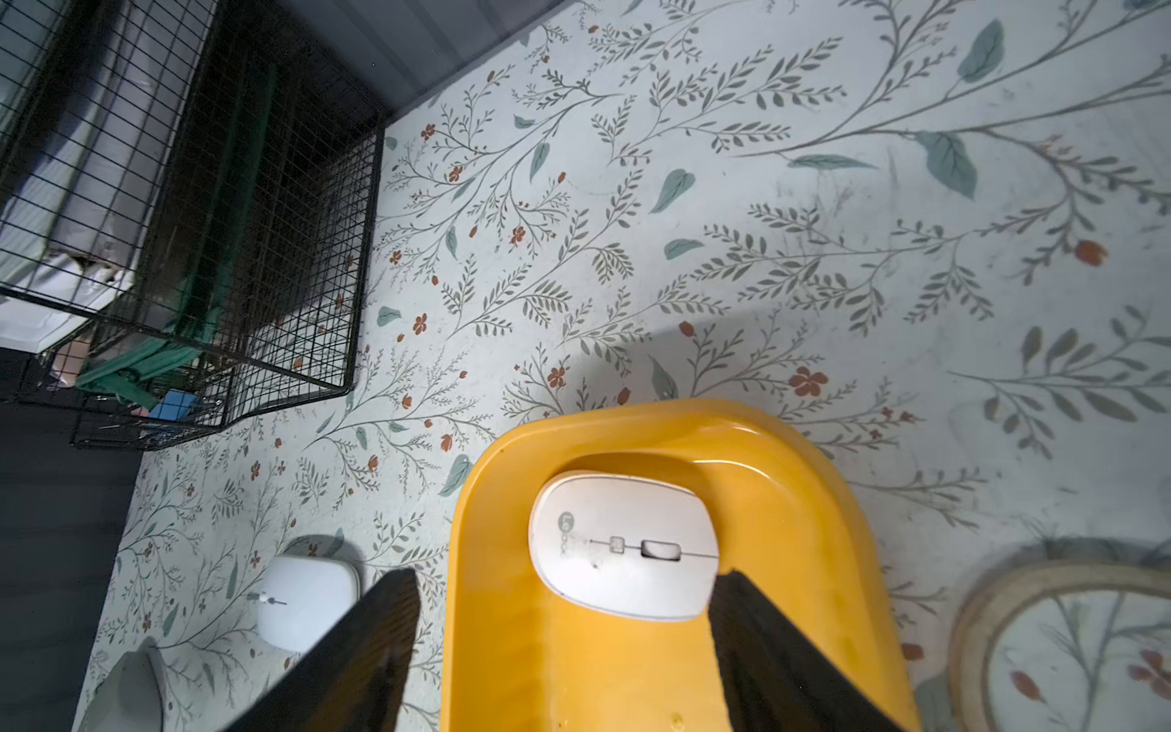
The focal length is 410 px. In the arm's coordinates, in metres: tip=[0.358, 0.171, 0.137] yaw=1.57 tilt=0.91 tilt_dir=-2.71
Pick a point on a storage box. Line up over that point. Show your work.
Storage box: pixel (792, 500)
Going straight down, the gripper lands at: (679, 555)
Gap right in the picture: about 0.048 m
Gap up in the picture: about 0.021 m
Picture right, in the arm's axes = (cos(yaw), sin(yaw)) = (cos(1.57), sin(1.57)) = (0.001, 1.000)
Picture up, in the arm's axes = (-sin(yaw), cos(yaw)) = (-1.000, 0.001)
Move = gap right * picture right + gap up * picture up = 0.048 * (0.001, 1.000) + 0.021 * (-1.000, 0.001) = (-0.021, 0.048) m
Goal = tip + move = (0.358, 0.171) + (-0.021, 0.048) = (0.337, 0.219) m
Distance to move = sqrt((-0.021)^2 + 0.048^2) = 0.052 m
Lined up before the move (within 0.02 m)? 0.052 >= 0.02, so no
